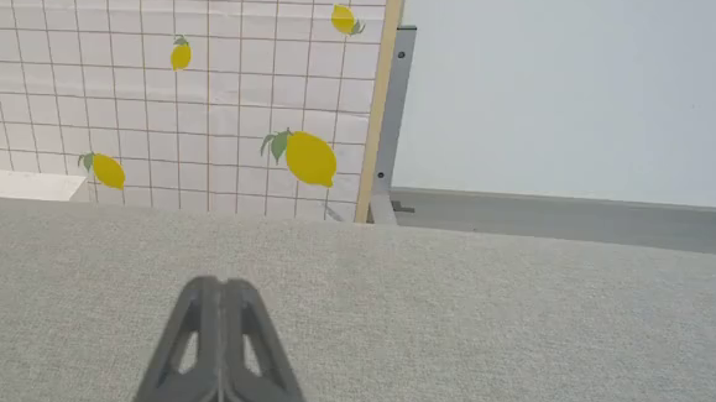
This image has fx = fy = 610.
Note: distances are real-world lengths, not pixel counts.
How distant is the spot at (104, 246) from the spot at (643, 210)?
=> Approx. 103.7 centimetres.
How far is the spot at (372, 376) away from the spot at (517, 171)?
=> Approx. 88.0 centimetres.
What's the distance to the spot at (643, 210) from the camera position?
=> Approx. 119.8 centimetres.
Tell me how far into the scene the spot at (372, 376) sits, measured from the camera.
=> Approx. 32.1 centimetres.
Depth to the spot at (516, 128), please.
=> Approx. 111.5 centimetres.
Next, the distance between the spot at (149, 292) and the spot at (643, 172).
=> Approx. 101.1 centimetres.
